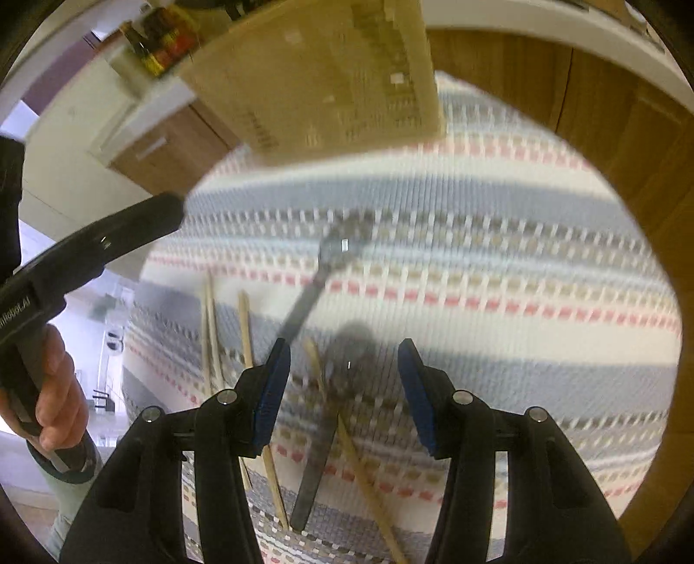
**Question:** For this image, determine the depth of pixel <424, 244>. Tell me briefly.
**Answer:** About 17.2 centimetres.

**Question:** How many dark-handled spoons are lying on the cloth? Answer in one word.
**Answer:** Two

**Question:** Which is nearest the camera out of pixel <227, 179> and the basket at <321, 78>? Tell me briefly.
**Answer:** It's the basket at <321, 78>.

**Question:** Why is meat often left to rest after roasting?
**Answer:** Resting helps the meat keep its juices when it is cut.

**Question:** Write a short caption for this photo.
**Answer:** Utensils on a patterned tablecloth

**Question:** If you stretched a string from pixel <311, 322> straight to the basket at <321, 78>, how long would it be? Tell me briefly.
**Answer:** About 17.2 centimetres.

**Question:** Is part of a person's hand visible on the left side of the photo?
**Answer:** Yes, some fingers can be seen at the left edge.

**Question:** How far is pixel <550, 231> from me, looking through this camera? Tell me briefly.
**Answer:** 14.1 centimetres from the camera.

